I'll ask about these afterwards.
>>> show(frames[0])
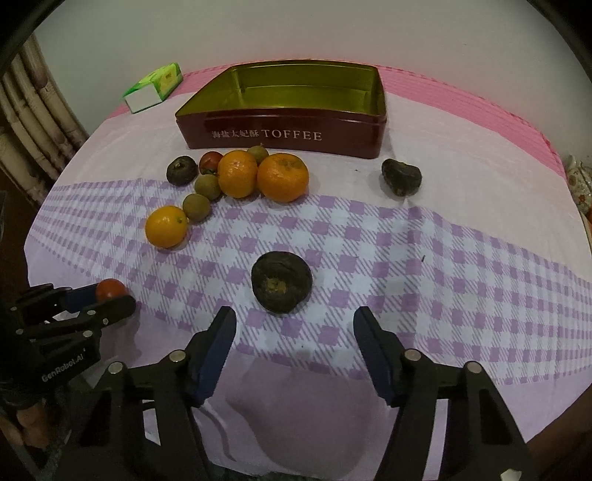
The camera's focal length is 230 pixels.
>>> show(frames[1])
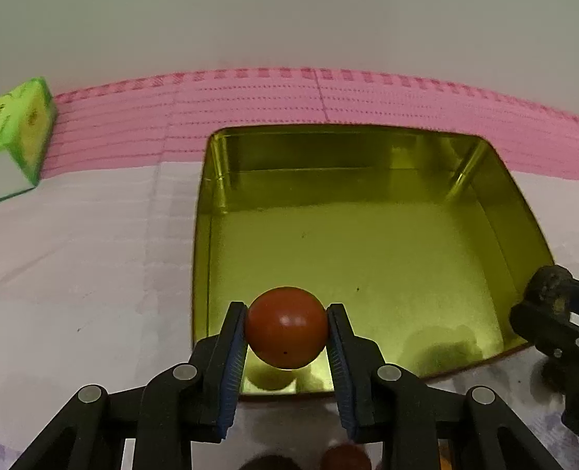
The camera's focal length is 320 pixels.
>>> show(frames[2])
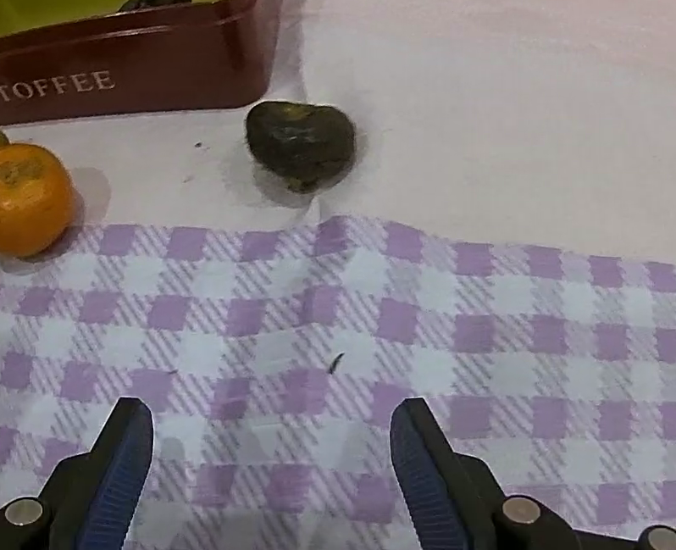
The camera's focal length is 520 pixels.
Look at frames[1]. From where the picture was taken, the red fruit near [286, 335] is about 3.9 inches away.
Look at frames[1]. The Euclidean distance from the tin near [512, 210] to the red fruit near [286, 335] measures 8.6 inches.
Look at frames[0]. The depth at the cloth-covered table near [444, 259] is 5.9 inches.
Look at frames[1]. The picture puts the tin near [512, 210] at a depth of 8.3 inches.
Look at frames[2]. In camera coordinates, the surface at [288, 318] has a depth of 6.2 inches.
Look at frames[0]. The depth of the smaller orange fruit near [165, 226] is 6.1 inches.
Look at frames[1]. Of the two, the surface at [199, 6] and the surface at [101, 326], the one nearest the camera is the surface at [101, 326].
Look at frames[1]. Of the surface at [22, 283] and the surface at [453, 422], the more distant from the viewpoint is the surface at [22, 283].
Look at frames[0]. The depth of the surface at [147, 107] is 13.8 inches.
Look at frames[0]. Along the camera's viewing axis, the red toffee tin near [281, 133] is 8.1 inches out.
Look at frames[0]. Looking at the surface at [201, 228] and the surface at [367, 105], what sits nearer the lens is the surface at [201, 228].
